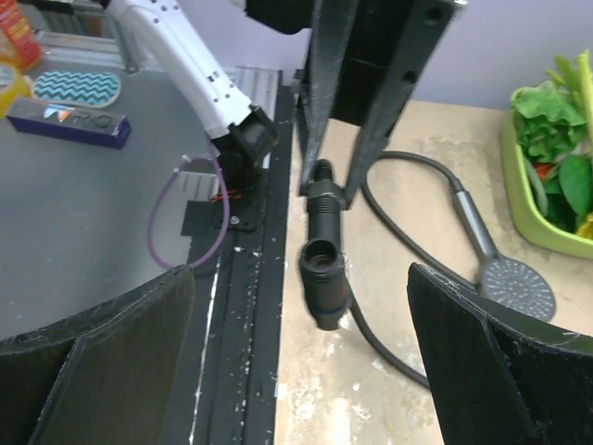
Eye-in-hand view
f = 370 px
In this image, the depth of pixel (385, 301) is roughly 560 mm.
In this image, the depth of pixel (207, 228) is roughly 582 mm.
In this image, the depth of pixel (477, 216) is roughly 622 mm.
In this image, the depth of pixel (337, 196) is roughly 209 mm.
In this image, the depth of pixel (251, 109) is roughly 511 mm.
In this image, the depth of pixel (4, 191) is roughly 577 mm.
